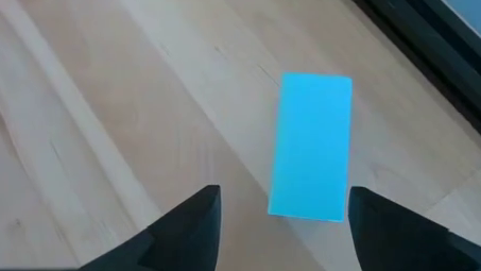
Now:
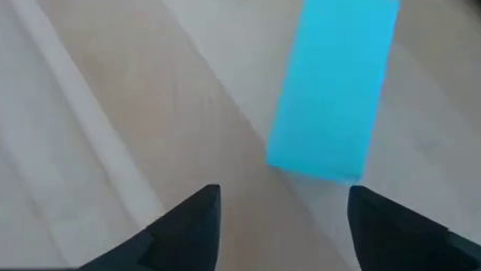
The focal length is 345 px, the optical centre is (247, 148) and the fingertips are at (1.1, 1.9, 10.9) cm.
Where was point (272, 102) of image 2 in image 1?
[264, 153]
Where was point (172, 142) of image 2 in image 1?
[182, 184]
